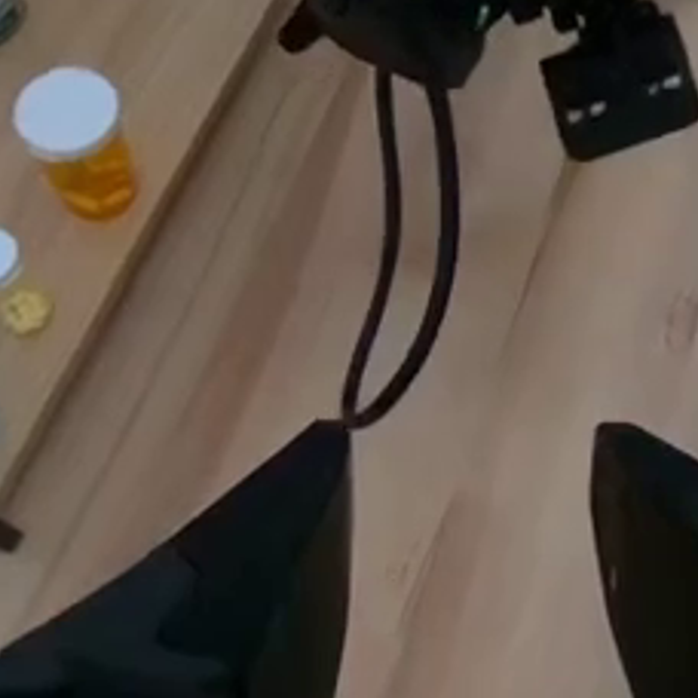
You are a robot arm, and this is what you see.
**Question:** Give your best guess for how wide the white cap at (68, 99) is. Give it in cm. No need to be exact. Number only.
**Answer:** 4

